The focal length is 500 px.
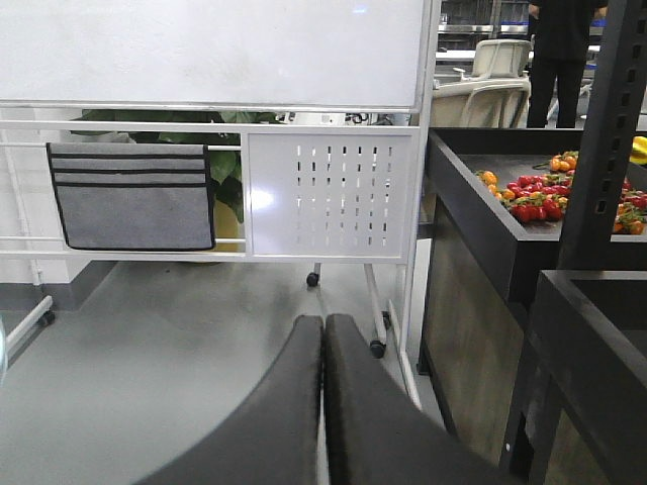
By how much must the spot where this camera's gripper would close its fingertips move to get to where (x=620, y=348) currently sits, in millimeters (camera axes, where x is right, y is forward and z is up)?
(289, 366, -88)

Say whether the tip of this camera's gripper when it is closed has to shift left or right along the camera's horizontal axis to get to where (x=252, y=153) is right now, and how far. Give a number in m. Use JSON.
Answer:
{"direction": "left", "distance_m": 0.176}

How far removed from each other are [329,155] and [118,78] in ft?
1.762

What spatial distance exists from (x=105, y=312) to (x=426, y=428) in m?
1.985

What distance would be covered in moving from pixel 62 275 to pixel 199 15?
3.711 feet

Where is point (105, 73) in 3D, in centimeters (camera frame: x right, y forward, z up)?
(-51.3, 120.4, 36.6)

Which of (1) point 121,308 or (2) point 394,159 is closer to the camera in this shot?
(2) point 394,159

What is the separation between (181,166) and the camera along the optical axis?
127.4 cm

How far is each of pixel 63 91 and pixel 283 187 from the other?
57.7 cm

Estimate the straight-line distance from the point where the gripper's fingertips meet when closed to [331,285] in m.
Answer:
1.966

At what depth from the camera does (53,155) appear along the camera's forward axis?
4.185 ft

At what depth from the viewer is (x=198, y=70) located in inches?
47.31

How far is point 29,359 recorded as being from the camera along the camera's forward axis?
1.605 meters

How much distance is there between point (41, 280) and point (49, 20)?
39.66 inches

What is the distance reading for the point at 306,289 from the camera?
203.5cm

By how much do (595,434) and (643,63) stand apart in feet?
1.296

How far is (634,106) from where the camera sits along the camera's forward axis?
1.840 feet

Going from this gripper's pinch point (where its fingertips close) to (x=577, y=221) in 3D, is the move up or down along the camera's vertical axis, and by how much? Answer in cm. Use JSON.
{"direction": "up", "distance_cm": 3.6}

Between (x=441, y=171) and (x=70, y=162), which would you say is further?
(x=70, y=162)

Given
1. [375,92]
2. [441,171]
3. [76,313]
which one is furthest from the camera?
[76,313]

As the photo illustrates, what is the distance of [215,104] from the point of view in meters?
1.230

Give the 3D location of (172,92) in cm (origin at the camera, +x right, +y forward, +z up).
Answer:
(-36.0, 122.0, 32.5)

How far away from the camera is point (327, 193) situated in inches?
52.04

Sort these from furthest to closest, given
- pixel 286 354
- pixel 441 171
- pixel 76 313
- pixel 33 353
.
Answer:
pixel 76 313 → pixel 33 353 → pixel 441 171 → pixel 286 354

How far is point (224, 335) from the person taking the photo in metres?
1.731

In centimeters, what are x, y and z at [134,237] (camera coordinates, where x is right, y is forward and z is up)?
(-50.2, 135.9, -3.1)

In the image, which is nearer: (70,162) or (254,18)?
(254,18)
